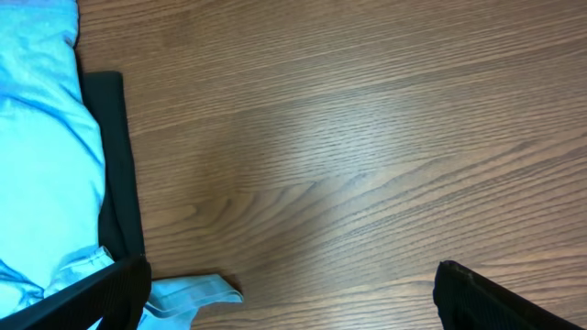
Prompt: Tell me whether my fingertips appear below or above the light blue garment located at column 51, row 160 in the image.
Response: Below.

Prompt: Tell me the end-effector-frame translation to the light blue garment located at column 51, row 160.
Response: 9.8 inches left, then 2.2 inches down, then 7.9 inches forward.

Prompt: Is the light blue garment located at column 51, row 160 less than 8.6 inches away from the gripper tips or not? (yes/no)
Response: No.

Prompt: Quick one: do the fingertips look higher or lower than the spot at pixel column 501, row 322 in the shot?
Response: Higher.

